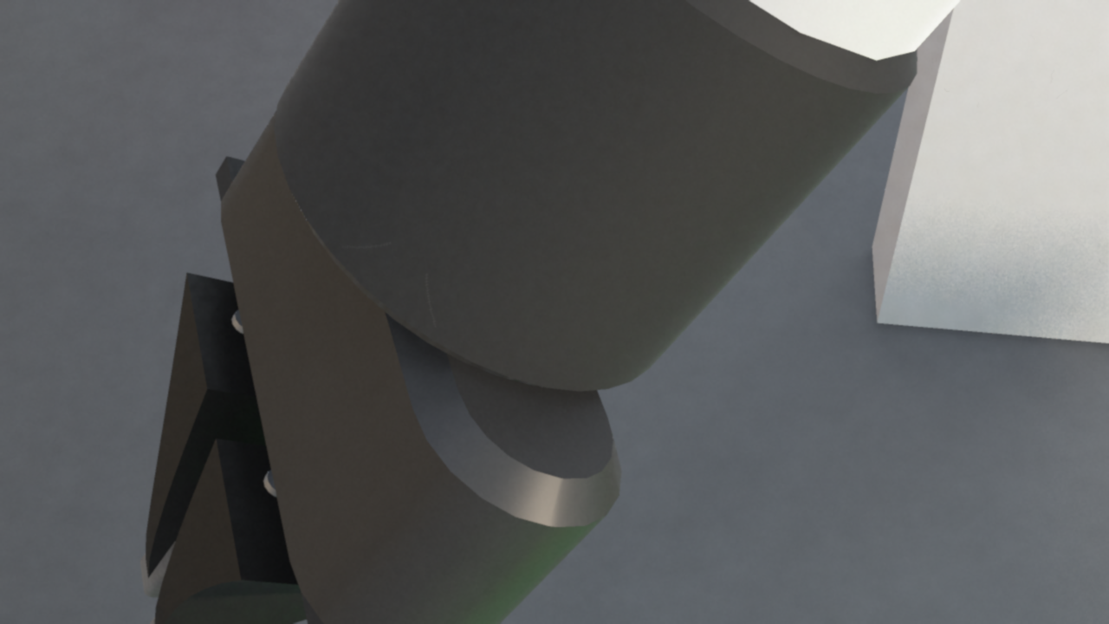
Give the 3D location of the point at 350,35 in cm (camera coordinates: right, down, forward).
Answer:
(-2.6, -3.6, 18.8)

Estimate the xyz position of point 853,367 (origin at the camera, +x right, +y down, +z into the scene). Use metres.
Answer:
(0.400, 0.075, 1.935)

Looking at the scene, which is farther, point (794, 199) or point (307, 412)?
point (307, 412)

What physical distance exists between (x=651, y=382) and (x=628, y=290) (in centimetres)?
173.1

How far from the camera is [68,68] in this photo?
238.9 centimetres

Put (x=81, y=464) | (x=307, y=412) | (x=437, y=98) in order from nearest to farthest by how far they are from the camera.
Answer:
(x=437, y=98) → (x=307, y=412) → (x=81, y=464)

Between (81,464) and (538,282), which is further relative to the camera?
(81,464)

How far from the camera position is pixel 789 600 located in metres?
1.674

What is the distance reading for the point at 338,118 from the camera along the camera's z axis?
18.8cm

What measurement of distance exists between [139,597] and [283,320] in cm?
153.8

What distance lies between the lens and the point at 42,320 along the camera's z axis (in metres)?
1.978

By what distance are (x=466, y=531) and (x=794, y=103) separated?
70 millimetres

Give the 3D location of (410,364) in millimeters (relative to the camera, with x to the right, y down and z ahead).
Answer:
(-19, 7, 195)

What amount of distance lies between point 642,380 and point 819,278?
32.7 centimetres

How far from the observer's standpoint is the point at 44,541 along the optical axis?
67.67 inches

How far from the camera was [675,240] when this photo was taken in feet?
0.597

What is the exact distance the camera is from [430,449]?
0.617 ft

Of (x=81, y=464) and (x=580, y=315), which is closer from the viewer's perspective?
(x=580, y=315)

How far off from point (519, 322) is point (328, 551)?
0.045m

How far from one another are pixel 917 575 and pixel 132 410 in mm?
1002

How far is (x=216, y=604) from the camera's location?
0.813 ft

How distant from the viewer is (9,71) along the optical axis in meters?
2.381

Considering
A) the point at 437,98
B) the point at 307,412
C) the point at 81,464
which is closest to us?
the point at 437,98
